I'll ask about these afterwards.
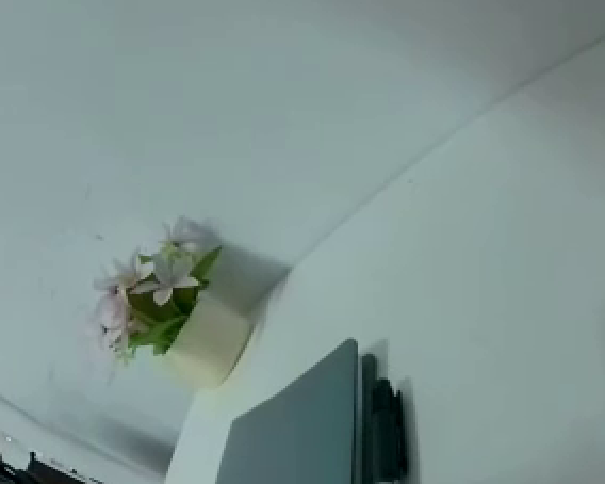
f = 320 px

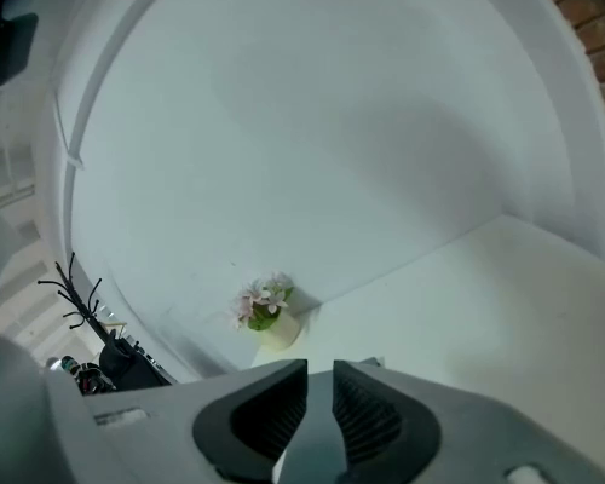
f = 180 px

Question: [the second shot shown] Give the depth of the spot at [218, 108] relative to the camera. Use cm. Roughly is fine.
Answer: Estimated at 44 cm.

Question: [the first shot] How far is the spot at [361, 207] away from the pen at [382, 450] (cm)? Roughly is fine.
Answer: approx 32 cm

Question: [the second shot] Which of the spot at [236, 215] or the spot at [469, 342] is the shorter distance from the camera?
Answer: Pretty sure it's the spot at [469, 342].

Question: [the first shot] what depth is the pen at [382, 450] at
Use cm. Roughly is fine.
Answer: It's 11 cm away.

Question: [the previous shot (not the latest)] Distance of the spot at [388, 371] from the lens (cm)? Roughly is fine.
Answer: The depth is 16 cm.

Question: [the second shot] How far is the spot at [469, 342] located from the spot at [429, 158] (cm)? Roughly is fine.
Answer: 39 cm

